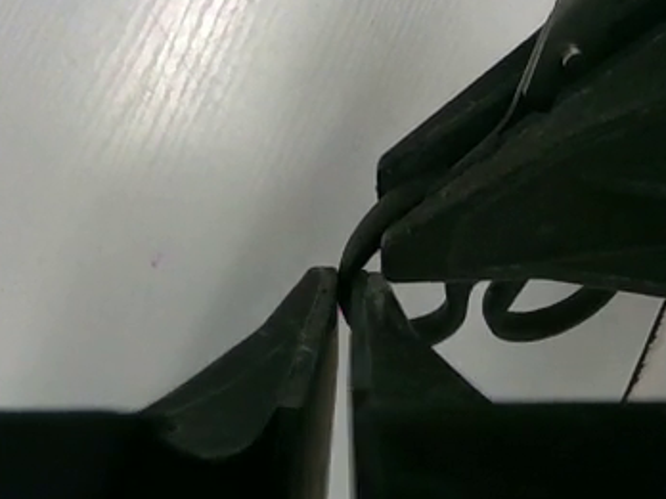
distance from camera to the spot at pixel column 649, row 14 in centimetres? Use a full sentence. Measured from the camera, the spot at pixel column 649, row 14 is 10.1 centimeters away.
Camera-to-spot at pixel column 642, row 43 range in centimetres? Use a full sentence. The spot at pixel column 642, row 43 lies at roughly 9.9 centimeters from the camera.
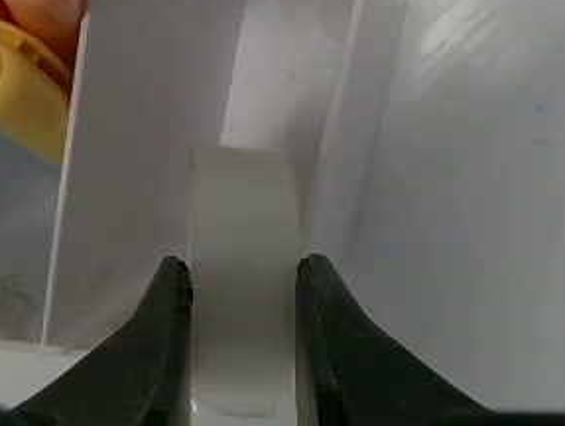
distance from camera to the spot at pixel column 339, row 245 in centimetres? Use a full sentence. Measured from the camera, the spot at pixel column 339, row 245 is 23.1 centimeters away.
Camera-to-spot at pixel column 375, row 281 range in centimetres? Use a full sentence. The spot at pixel column 375, row 281 lies at roughly 23.5 centimeters from the camera.
